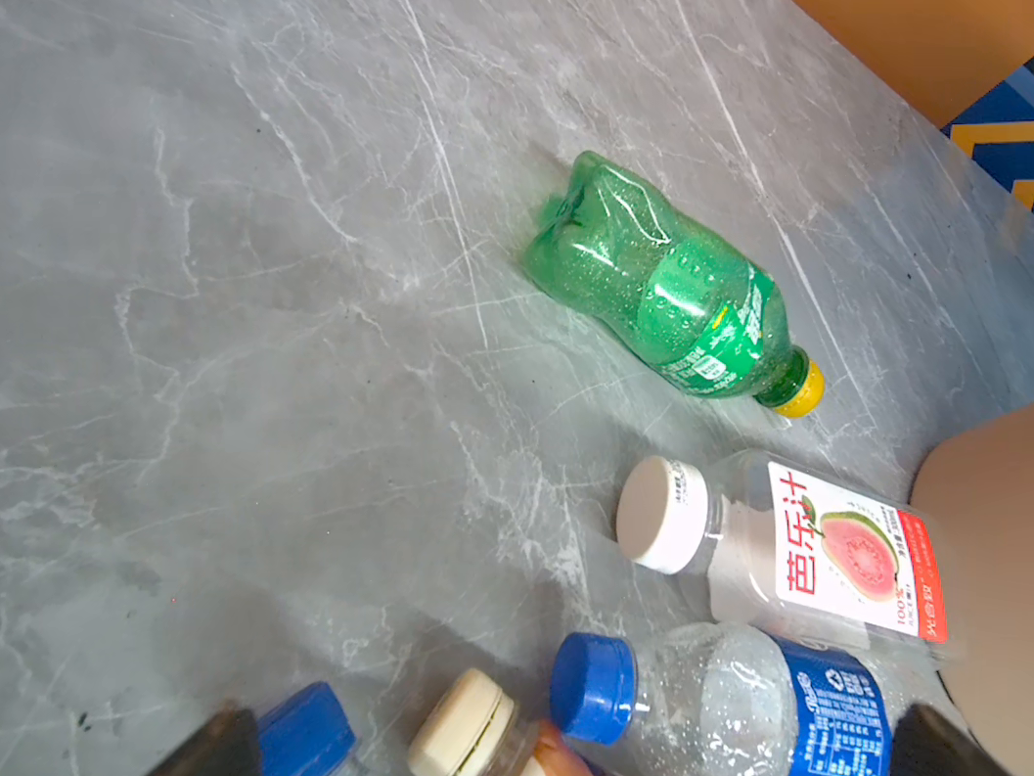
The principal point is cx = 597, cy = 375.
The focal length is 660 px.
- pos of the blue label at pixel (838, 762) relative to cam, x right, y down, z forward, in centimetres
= (8.8, 12.3, 22.0)
